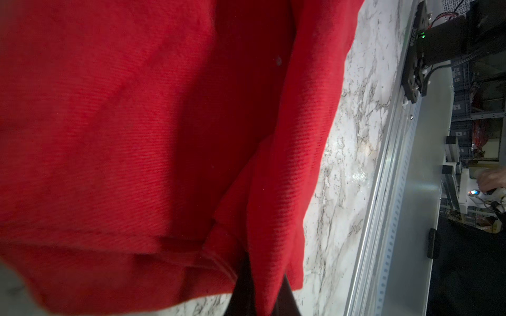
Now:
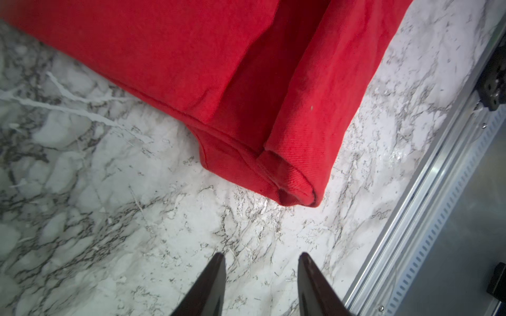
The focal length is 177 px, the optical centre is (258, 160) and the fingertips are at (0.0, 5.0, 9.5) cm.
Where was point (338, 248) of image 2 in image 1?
[325, 289]
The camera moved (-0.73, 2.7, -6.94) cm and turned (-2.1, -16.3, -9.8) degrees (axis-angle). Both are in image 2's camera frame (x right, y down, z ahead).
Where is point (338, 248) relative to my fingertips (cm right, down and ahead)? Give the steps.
In image 1: (325, 289)
Lens distortion: small
Without the rotation = (325, 289) rotated by (2.1, 16.3, 9.8) degrees = (361, 312)
Disparity in y = 312 − 248 = 64 px
Pixels from centre = 312 − 160 = 152 px
Depth = (focal length × move down − pixels from centre × move ahead) / disparity = (177 × 2.7 − 152 × (-6.94)) / 64 = (477.9 − (-1054.88)) / 64 = 1532.78 / 64 = 23.9 cm
Right of the camera ≈ 10.8 cm
Down from the camera ≈ 11.1 cm
From the fingertips = (right, down, depth) − fingertips = (10.8, 11.1, 23.9) − (0.0, 5.0, 9.5) = (10.8, 6.1, 14.4) cm
Is that point where the fingertips would close? no
